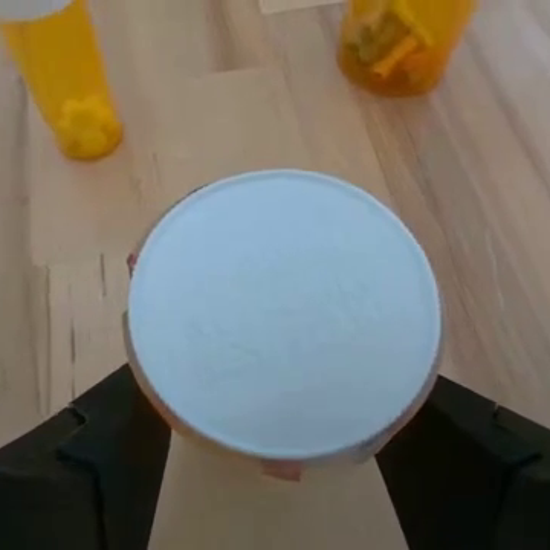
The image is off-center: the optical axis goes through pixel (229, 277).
What translation, in cm, carries the fingertip point onto the bottle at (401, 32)? Express it along the camera axes: x right, y down, z forward.
(4.4, -9.5, 4.4)
